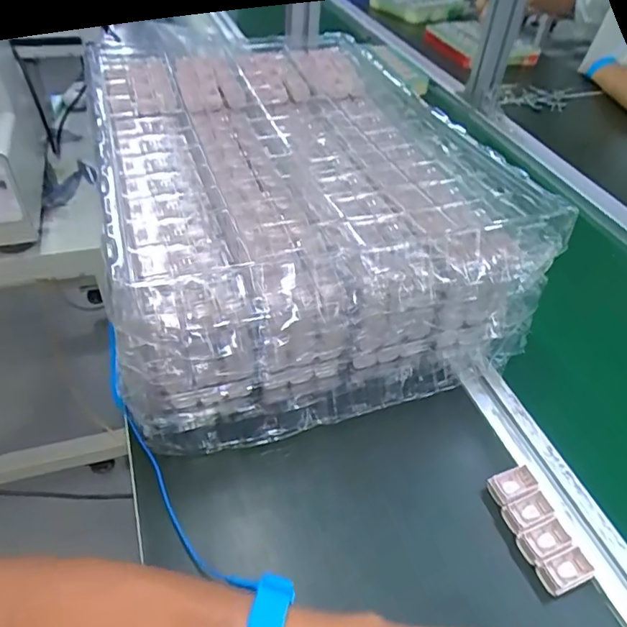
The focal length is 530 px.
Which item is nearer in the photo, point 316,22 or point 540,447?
point 540,447

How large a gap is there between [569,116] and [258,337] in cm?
105.5

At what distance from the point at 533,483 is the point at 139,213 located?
0.388m

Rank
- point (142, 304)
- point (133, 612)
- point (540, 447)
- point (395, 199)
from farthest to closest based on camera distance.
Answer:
point (395, 199), point (540, 447), point (142, 304), point (133, 612)

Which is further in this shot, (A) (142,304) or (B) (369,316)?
(B) (369,316)

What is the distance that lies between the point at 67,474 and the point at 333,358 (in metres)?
0.913

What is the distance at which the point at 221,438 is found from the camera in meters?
0.430

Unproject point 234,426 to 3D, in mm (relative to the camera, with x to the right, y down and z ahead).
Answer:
(-64, 92, 428)

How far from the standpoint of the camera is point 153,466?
0.427m

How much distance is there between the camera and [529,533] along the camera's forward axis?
386 millimetres

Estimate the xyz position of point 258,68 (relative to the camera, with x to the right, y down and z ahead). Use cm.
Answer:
(-7.0, -31.3, 67.3)

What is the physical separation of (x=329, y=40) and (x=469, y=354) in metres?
0.491

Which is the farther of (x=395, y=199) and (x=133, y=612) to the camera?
(x=395, y=199)

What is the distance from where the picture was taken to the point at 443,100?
1.004 metres

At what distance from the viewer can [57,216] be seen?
0.789 metres

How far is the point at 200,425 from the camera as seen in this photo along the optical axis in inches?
16.45

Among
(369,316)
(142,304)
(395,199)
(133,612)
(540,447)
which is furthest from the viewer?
(395,199)

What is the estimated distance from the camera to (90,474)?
1.114 metres

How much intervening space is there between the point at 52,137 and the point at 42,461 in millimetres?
642

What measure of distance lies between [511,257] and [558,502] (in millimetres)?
192

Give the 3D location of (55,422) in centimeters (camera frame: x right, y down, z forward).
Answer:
(-77.6, 32.8, 158.3)

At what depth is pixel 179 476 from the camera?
0.427 m

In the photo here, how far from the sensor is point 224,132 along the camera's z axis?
57.6cm
